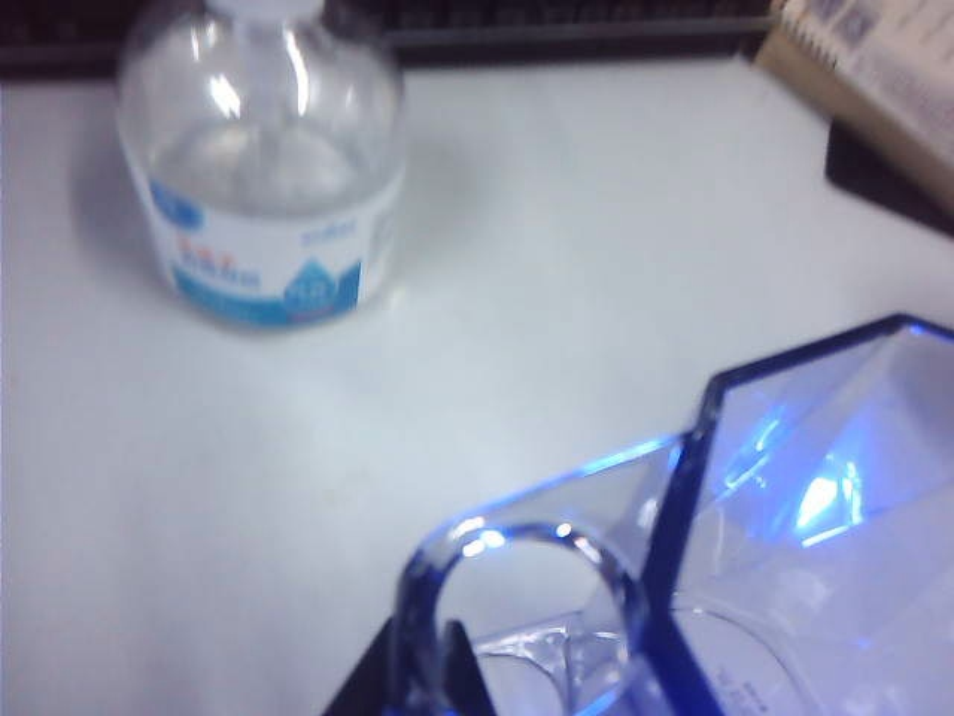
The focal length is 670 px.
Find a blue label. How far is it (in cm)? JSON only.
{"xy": [184, 215], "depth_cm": 19.6}
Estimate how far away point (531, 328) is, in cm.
27.2
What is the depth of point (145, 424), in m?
0.220
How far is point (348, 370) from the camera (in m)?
0.245
